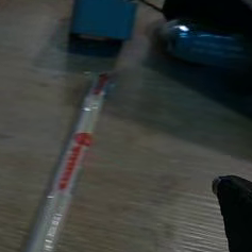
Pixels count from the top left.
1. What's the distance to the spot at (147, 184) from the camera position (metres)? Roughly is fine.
The spot at (147, 184) sits about 0.22 metres away.
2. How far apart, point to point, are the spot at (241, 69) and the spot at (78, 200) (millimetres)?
~157 millimetres
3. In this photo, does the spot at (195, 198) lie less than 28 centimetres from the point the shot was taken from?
Yep.
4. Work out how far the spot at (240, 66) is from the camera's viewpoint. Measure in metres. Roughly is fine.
It's 0.29 metres away.
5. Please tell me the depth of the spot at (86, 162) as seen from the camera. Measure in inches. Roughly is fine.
9 inches.
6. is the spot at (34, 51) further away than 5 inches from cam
Yep.
